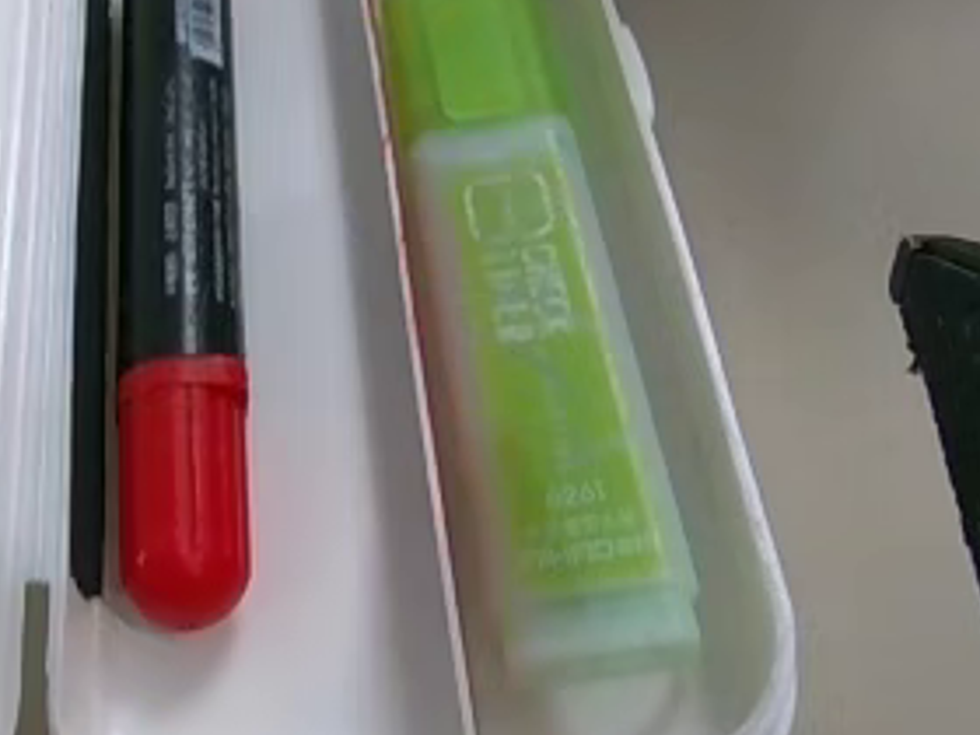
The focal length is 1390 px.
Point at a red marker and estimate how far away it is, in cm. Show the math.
Pixel: (183, 379)
Endpoints: (120, 267), (236, 267)
Size in the image = 236 − 120 = 116 px
Actual size ≈ 1.6 cm
Distance from the camera = focal length × actual size ÷ size in the image = 1390 × 1.6 ÷ 116 = 19.2 cm
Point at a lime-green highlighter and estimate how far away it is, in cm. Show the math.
Pixel: (547, 449)
Endpoints: (427, 349), (617, 298)
Size in the image = √((617 − 427)² + (349 − 298)²) = 197 px
Actual size ≈ 2.6 cm
Distance from the camera = focal length × actual size ÷ size in the image = 1390 × 2.6 ÷ 197 = 18.3 cm
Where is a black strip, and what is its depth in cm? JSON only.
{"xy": [89, 316], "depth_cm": 19.2}
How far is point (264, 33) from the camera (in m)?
0.232
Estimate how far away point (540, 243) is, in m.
0.186
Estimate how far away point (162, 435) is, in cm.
17.2
